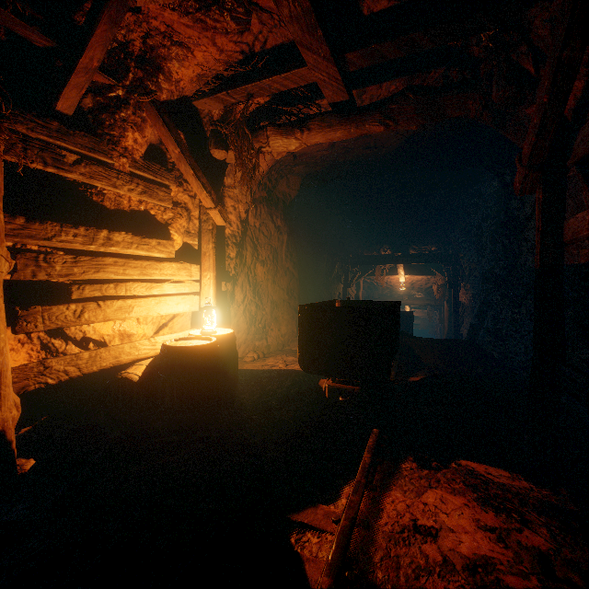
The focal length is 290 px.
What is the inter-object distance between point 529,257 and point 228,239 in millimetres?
5363

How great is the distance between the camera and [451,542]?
183 cm

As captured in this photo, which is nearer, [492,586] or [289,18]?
[492,586]

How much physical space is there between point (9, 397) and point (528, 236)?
23.1 feet

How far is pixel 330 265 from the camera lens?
39.1 ft

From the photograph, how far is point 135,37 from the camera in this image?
2926 mm

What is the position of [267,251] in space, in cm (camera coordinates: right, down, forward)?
(-66, -104, 717)

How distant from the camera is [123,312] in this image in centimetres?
352

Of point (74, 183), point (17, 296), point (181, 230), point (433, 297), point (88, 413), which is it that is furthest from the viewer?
point (433, 297)

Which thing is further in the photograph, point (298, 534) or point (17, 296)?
point (17, 296)

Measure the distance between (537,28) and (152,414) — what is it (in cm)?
536

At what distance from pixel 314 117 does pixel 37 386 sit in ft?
13.9

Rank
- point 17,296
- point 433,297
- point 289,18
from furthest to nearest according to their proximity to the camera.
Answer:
point 433,297
point 17,296
point 289,18

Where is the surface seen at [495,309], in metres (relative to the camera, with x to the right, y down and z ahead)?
(4.31, 0.33, 6.31)

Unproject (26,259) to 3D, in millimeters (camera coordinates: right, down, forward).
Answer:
(-2416, -311, 2652)

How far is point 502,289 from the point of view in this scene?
20.3 ft

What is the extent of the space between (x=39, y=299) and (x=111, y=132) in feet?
6.51

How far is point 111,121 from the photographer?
10.6 feet

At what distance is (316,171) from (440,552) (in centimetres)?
737

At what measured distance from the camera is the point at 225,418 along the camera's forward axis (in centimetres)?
373

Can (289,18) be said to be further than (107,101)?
No

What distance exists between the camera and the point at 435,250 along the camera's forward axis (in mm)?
12031

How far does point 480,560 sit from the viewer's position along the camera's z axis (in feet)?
5.50
